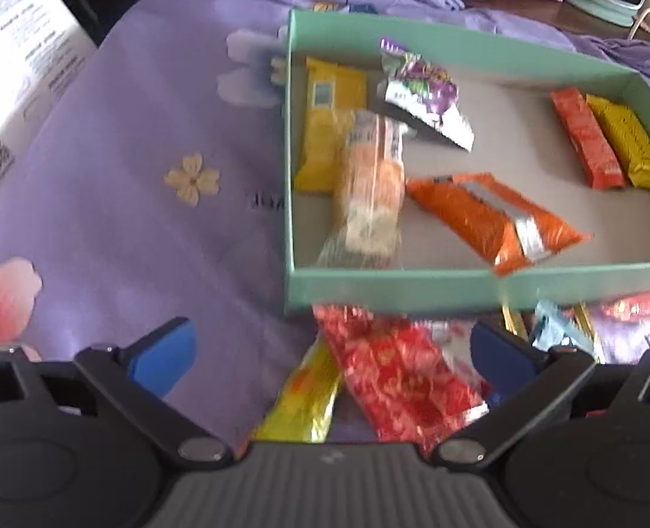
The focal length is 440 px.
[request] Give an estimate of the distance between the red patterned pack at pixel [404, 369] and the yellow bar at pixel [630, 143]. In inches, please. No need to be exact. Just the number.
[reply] 13
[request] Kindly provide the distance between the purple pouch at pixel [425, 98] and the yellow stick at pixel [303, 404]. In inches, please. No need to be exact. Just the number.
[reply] 9
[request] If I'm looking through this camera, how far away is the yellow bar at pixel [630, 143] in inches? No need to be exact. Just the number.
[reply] 14
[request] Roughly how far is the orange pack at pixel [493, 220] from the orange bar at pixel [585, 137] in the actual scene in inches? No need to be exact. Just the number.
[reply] 8
